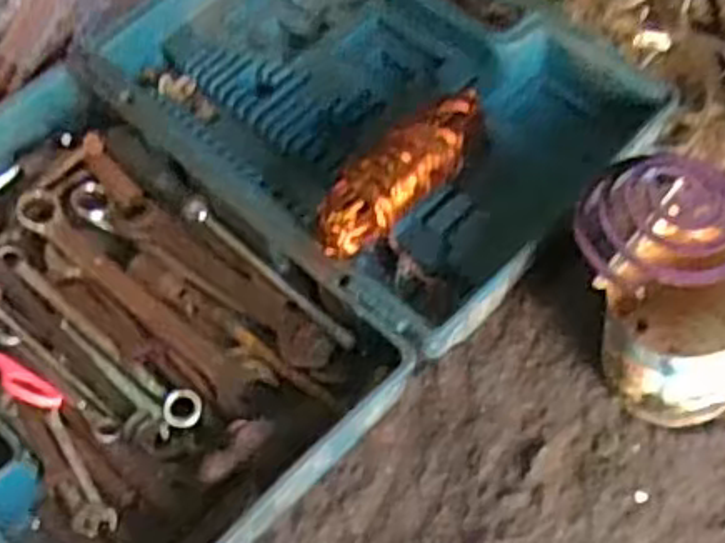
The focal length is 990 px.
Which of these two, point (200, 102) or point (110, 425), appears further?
point (200, 102)

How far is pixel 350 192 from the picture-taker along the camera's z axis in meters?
0.715

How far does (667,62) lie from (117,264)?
1.636 feet

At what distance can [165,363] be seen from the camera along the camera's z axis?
0.756 m

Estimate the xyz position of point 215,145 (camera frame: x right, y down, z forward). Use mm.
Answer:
(-121, -103, 817)

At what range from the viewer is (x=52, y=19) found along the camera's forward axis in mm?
937

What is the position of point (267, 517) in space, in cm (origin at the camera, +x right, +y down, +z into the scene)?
(-6.3, 16.3, 65.7)

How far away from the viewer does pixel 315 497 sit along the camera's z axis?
710 millimetres

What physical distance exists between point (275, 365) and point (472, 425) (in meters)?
0.153

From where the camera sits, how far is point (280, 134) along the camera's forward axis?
831 millimetres

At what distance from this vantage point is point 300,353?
0.744 m

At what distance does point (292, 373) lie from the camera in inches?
29.07

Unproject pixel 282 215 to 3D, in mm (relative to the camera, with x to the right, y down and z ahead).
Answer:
(-63, -44, 784)

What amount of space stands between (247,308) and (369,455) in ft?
0.481

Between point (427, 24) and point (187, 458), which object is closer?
point (187, 458)

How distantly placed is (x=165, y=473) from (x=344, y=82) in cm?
36.2

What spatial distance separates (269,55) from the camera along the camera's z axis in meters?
0.875

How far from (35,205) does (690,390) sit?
1.740ft

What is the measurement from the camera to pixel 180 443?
2.339 ft

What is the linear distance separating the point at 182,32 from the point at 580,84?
35.8cm

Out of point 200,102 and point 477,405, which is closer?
point 477,405
